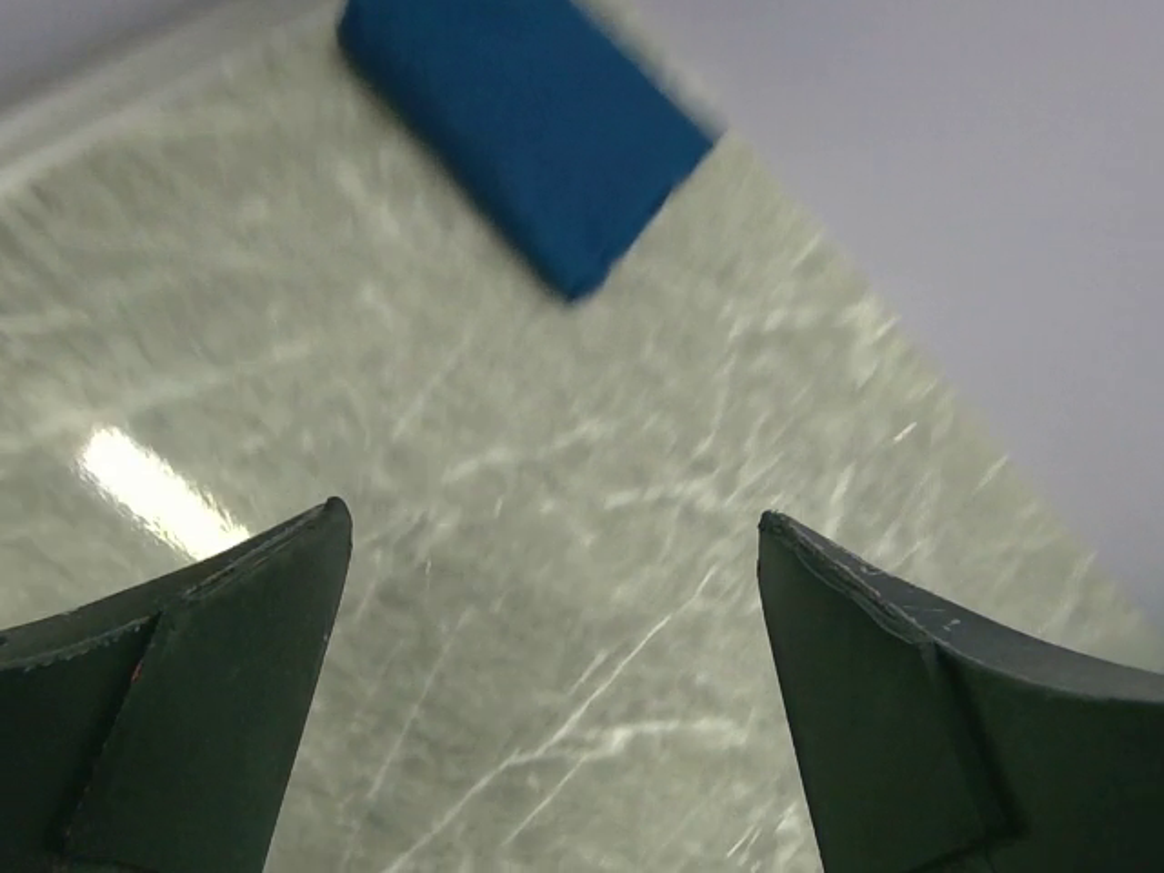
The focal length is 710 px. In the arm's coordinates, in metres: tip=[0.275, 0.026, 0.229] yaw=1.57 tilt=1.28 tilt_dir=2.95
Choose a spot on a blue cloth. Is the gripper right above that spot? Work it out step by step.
Blue cloth: at (539, 117)
Going straight down, the gripper lands at: (309, 613)
Error right in the picture ≈ 0.082 m
Error up in the picture ≈ 0.291 m
Picture right, in the arm's axes = (cos(yaw), sin(yaw)) = (cos(1.57), sin(1.57)) = (0.001, 1.000)
Picture up, in the arm's axes = (-sin(yaw), cos(yaw)) = (-1.000, 0.001)
Move = error right × picture right + error up × picture up = 0.082 × (0.001, 1.000) + 0.291 × (-1.000, 0.001) = (-0.291, 0.082) m
New position = tip + move = (0.275, 0.026) + (-0.291, 0.082) = (-0.016, 0.108) m
Distance to move = √((-0.291)² + 0.082²) = 0.302 m
Lined up (within 0.02 m)? 0.302 ≥ 0.02, so no
